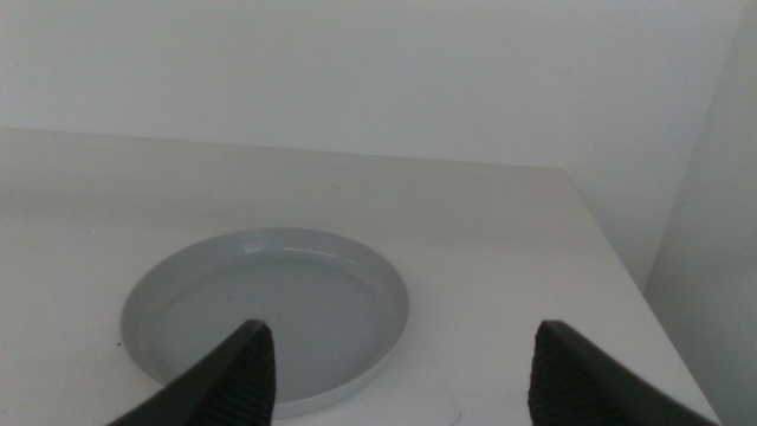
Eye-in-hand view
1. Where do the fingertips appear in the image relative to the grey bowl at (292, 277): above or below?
In the image, the fingertips are below the grey bowl at (292, 277).
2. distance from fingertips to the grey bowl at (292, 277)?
I estimate 313 mm.
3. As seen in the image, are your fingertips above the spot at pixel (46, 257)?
No.
